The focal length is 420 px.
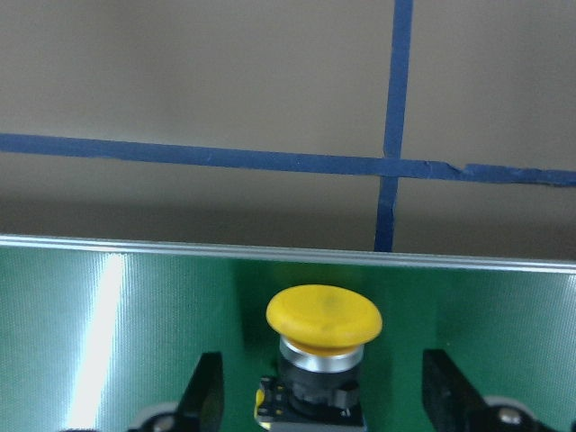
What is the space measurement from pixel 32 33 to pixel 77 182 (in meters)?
0.08

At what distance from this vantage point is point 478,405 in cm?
11.2

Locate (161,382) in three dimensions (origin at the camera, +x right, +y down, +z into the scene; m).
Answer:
(-0.052, 0.067, 0.169)

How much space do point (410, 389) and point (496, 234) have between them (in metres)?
0.11

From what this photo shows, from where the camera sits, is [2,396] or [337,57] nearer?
[2,396]

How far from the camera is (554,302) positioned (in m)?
0.17

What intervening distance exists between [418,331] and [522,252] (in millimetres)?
108

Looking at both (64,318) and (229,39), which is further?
(229,39)

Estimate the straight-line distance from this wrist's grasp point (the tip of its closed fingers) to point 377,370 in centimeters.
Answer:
2.6

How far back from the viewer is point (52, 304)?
6.55 inches

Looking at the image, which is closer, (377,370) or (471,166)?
(377,370)

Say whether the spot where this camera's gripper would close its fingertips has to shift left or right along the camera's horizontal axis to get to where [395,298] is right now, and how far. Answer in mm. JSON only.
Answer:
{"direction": "right", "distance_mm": 30}

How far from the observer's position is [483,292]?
0.548 feet

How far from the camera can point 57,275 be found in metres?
0.17

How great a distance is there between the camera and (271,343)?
168mm

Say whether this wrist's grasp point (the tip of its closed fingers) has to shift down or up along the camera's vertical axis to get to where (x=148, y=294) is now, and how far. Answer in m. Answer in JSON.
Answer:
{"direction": "up", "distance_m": 0.026}

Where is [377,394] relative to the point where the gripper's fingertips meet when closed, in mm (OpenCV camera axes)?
(24, 15, 10)

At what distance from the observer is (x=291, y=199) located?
233 mm

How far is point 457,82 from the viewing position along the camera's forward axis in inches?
9.00

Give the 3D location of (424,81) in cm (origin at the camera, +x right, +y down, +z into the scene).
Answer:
(7.3, -7.4, 22.8)

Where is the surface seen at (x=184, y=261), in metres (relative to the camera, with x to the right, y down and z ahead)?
(-0.042, 0.018, 0.165)

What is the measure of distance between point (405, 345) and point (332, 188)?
0.10 metres

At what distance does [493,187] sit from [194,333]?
177 mm

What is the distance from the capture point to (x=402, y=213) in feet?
0.77

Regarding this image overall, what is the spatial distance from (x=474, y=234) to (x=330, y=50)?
12.9 centimetres
